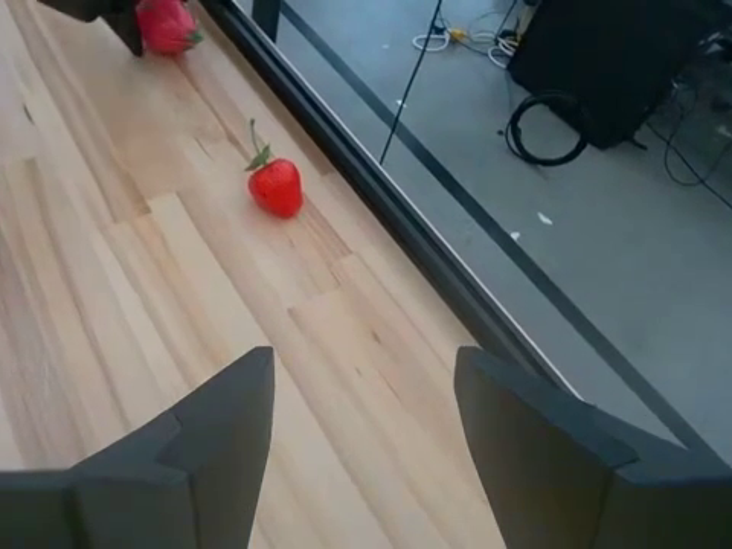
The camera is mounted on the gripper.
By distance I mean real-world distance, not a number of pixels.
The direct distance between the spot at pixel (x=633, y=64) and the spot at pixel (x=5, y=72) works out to eighty-five inches.
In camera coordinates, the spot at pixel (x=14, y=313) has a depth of eleven inches.
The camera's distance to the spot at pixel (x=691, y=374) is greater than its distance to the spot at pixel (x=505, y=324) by forty-nine inches.
